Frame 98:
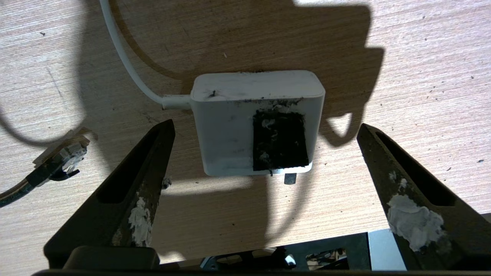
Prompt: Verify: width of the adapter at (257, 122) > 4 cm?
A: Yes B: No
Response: A

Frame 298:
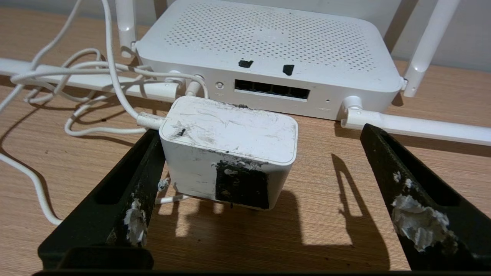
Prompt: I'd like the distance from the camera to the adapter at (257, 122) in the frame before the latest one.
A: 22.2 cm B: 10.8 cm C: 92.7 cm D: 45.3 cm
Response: B

